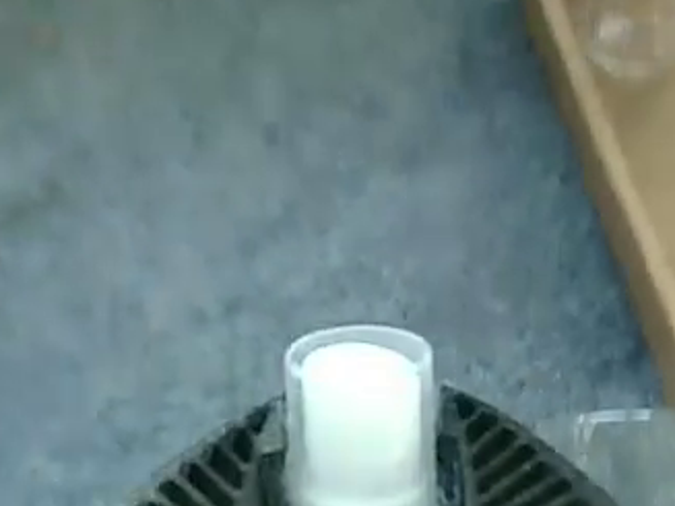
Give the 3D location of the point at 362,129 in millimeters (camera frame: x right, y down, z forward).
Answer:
(8, -41, 307)

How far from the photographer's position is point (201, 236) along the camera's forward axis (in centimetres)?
30.7

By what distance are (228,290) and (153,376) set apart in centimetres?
3.6

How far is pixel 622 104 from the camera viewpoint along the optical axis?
0.959 feet

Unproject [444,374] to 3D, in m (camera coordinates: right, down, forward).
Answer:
(0.033, 0.037, 0.281)

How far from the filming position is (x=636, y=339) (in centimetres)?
27.4

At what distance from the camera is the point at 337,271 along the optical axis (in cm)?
29.6

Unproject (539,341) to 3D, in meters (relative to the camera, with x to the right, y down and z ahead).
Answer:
(0.061, 0.027, 0.278)

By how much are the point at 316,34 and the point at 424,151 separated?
0.057 m

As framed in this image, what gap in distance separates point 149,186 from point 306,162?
0.177ft

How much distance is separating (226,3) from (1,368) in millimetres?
145

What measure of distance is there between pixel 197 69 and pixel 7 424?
134mm

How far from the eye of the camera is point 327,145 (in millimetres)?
308

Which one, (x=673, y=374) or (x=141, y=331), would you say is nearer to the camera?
(x=673, y=374)

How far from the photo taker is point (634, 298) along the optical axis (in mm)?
269

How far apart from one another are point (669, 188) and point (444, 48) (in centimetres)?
8.6

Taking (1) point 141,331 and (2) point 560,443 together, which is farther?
(1) point 141,331

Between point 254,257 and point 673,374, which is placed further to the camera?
point 254,257

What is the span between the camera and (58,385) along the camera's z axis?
30.2 centimetres

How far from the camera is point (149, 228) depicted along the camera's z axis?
311 mm

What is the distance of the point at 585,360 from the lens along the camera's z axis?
0.275 metres
